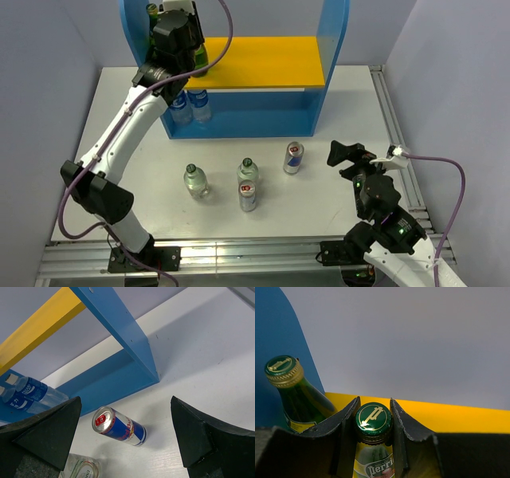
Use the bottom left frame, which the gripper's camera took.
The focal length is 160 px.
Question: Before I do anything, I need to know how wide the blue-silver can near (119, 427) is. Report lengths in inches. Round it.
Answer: 2 in

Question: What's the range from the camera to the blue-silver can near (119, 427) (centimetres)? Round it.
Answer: 30 cm

